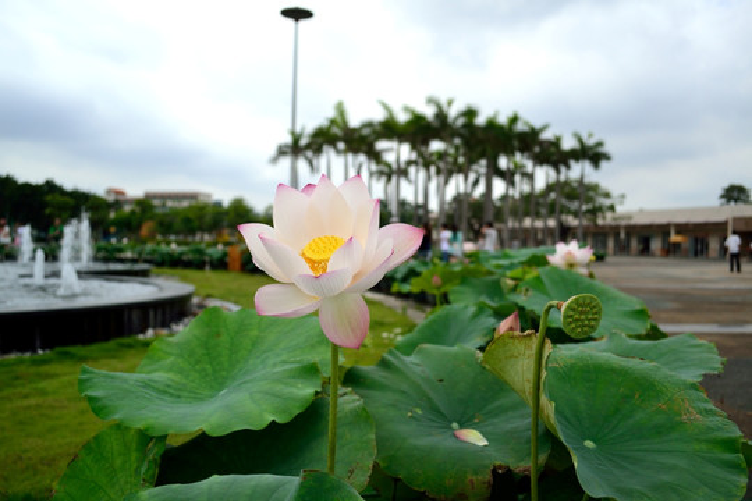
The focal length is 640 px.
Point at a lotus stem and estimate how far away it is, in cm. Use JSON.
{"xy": [333, 408], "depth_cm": 83.2}
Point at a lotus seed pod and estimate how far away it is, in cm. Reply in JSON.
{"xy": [581, 315], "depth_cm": 75.9}
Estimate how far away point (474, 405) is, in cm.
118.9
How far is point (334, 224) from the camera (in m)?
0.898
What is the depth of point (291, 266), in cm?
79.5
